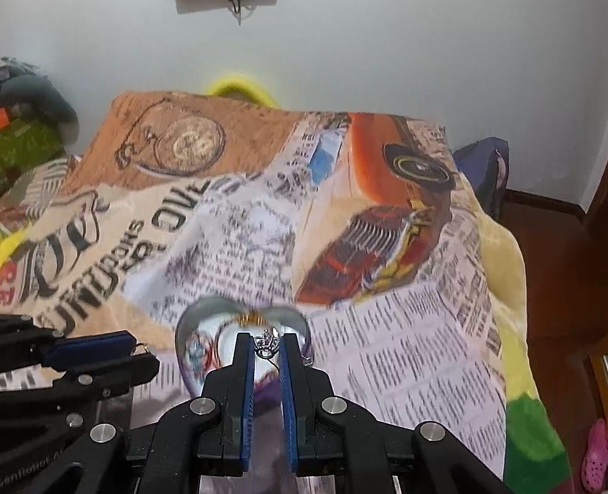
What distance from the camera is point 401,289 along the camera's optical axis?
287mm

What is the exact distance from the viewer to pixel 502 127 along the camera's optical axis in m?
1.24

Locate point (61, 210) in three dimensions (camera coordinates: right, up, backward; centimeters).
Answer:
(-43.7, 7.5, -45.6)

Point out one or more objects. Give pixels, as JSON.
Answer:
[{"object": "silver ring", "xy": [267, 339]}]

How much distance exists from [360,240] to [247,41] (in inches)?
45.83

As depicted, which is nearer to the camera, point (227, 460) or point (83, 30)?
point (227, 460)

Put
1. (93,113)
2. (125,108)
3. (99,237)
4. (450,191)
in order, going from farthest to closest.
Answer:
(93,113) → (125,108) → (450,191) → (99,237)

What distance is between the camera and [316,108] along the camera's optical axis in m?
1.28

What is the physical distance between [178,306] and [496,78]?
1.53m

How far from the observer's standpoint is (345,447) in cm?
6.3

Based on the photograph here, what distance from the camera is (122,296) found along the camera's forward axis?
0.829ft

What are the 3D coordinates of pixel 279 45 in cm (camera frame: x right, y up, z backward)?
(-7.2, 81.9, -110.5)

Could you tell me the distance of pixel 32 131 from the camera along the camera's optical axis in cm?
107.7

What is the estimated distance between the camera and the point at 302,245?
316mm

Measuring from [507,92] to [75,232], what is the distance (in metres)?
1.63

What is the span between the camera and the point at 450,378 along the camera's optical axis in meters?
0.22

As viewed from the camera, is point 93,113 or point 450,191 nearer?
point 450,191

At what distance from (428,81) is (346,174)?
3.158ft
